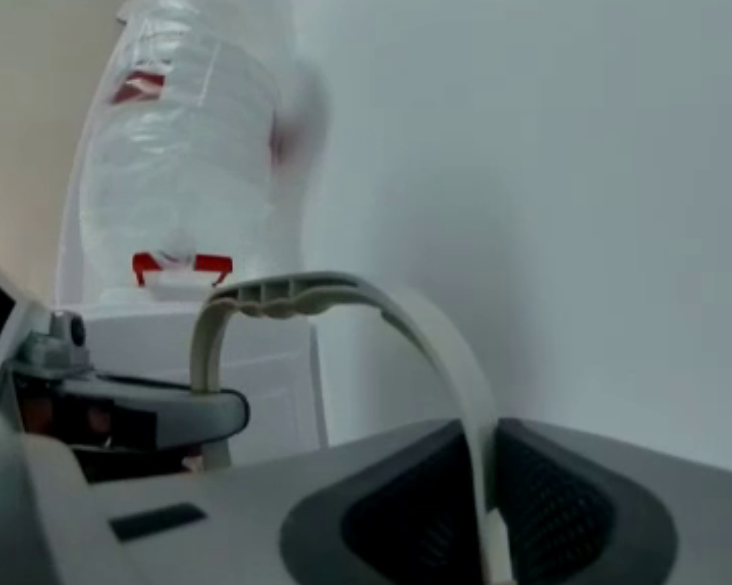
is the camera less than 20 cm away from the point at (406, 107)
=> nope
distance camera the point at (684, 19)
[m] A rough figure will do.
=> Close to 0.12 m.
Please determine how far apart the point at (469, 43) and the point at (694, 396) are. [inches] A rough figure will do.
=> Straight line: 16 in.
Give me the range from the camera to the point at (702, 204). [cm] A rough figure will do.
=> Depth: 13 cm.
